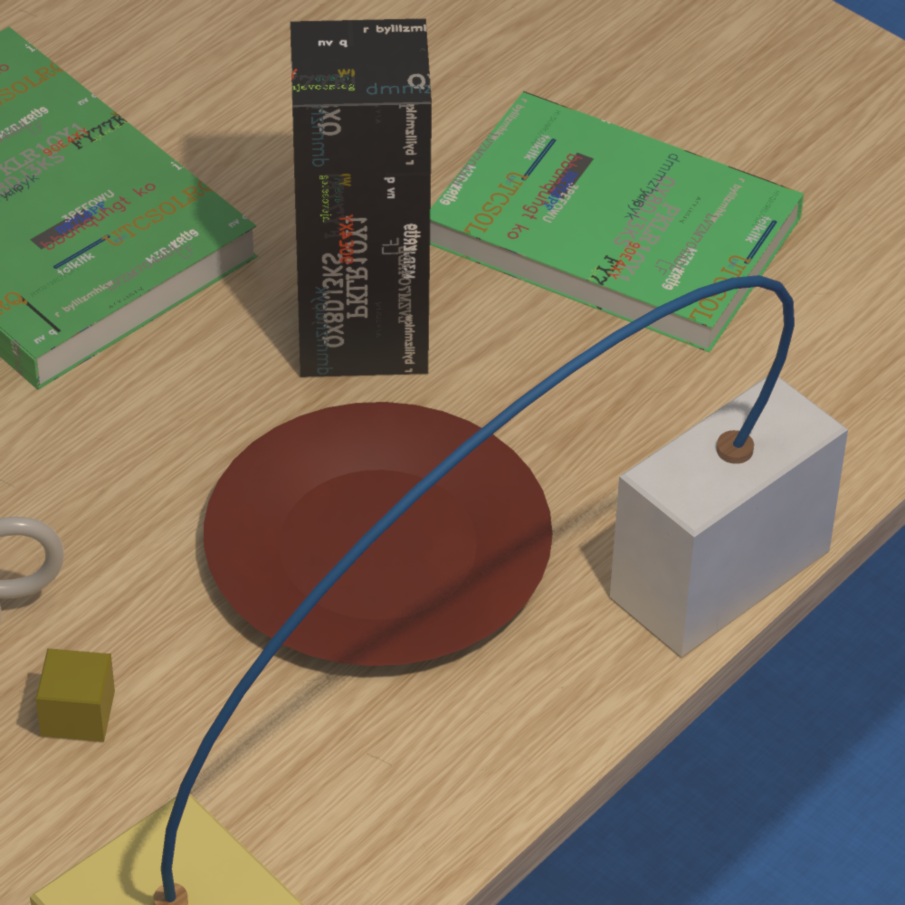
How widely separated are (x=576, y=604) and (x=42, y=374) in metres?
0.340

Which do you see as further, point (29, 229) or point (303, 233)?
point (29, 229)

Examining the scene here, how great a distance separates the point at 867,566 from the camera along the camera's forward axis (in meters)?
2.672

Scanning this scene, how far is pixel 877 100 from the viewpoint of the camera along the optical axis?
80.06 inches

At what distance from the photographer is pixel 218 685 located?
1.714 m

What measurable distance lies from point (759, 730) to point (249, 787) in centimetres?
95.2

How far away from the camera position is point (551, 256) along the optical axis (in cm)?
190.5

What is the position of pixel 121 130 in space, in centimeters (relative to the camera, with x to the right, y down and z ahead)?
(-20.0, -19.4, 196.6)

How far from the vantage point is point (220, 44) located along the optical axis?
2060mm

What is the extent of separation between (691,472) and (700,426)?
33mm

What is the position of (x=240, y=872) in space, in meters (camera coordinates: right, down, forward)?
(-0.102, 0.203, 1.573)

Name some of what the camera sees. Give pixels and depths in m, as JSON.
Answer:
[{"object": "cube", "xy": [75, 695], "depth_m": 1.666}, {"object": "box", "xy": [362, 195], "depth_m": 1.762}]

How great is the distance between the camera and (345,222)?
1776 millimetres

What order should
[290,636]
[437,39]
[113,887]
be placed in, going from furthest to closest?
[437,39]
[290,636]
[113,887]

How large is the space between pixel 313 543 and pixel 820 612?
94.3 centimetres

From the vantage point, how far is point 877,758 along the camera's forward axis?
2.539 m

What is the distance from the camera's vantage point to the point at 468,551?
5.820 feet

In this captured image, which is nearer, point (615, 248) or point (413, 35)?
point (413, 35)
